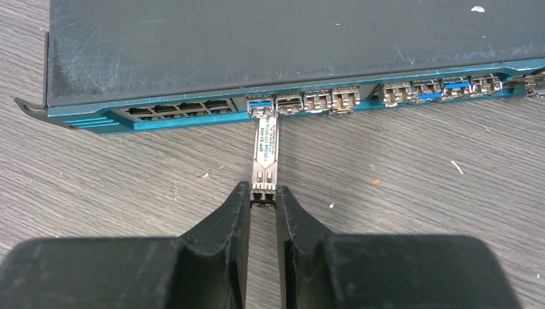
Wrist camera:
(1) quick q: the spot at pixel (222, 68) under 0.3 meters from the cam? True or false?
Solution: True
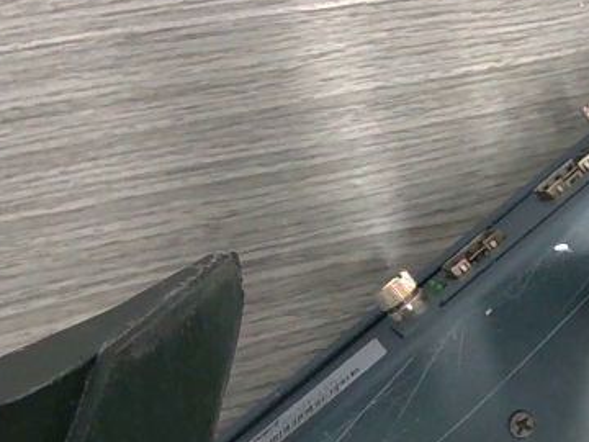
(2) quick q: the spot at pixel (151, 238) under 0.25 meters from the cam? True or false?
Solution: True
